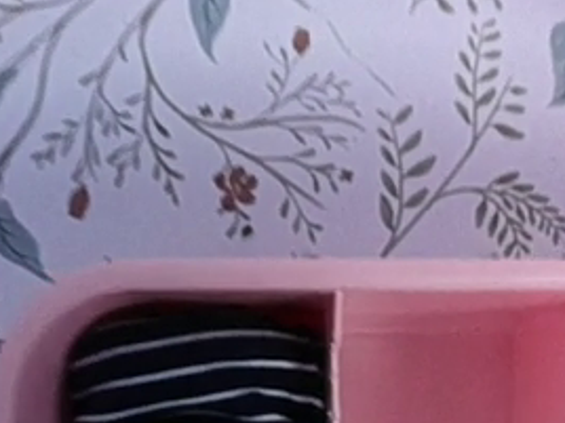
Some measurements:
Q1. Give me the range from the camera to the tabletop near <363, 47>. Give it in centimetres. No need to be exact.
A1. Depth: 22 cm.

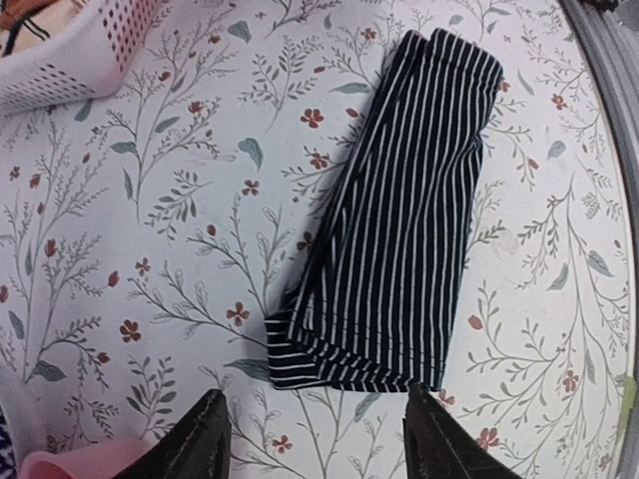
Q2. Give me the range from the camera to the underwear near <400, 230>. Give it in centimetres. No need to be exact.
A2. Depth: 19 cm.

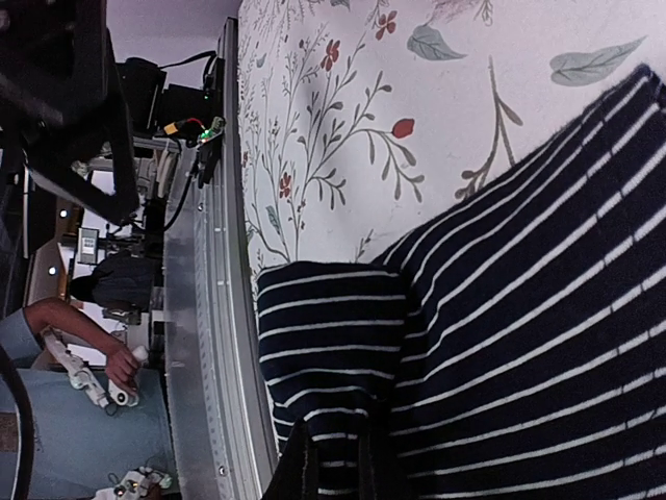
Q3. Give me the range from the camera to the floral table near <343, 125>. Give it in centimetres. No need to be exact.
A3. Depth: 15 cm.

